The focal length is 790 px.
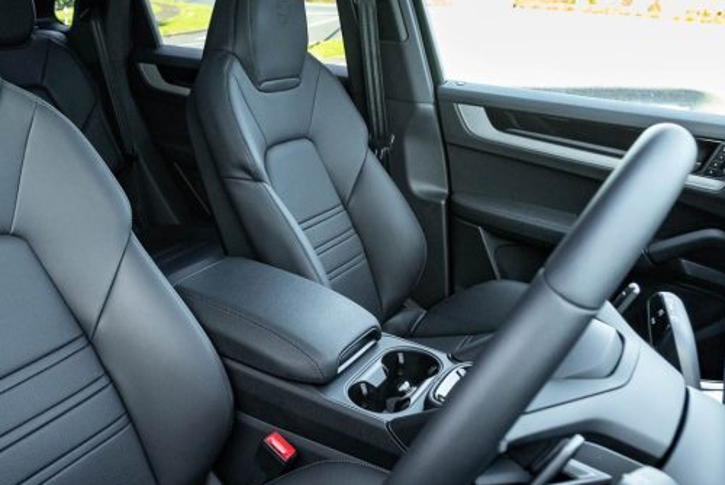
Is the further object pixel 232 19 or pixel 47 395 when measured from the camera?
pixel 232 19

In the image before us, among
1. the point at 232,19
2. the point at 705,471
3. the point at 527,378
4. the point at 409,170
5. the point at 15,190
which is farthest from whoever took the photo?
the point at 409,170

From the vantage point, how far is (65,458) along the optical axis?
1248mm

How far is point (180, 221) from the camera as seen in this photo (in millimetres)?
3407

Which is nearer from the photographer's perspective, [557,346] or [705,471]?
[557,346]

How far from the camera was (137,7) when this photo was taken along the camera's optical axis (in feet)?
11.0

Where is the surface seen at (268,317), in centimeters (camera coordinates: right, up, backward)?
(-20, -16, -167)

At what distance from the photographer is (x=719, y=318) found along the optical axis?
2.44 meters

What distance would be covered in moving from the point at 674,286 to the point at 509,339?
1941 millimetres

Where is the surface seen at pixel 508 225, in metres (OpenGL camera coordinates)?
(0.47, 0.05, -2.70)

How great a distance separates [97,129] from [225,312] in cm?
191

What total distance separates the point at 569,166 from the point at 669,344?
92 cm

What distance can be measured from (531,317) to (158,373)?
84 centimetres

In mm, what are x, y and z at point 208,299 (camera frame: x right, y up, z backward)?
(-347, -128, -1732)

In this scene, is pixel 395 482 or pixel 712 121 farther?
pixel 712 121

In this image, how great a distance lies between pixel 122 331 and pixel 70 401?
15 cm

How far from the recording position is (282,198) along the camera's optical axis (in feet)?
7.35

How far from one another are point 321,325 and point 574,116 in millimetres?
1319

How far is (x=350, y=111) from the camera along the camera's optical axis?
8.41 ft

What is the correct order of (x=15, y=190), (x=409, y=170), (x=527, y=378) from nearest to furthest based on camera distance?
(x=527, y=378), (x=15, y=190), (x=409, y=170)

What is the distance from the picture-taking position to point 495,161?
2.76 m

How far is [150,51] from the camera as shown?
11.0 ft

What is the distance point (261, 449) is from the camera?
160cm
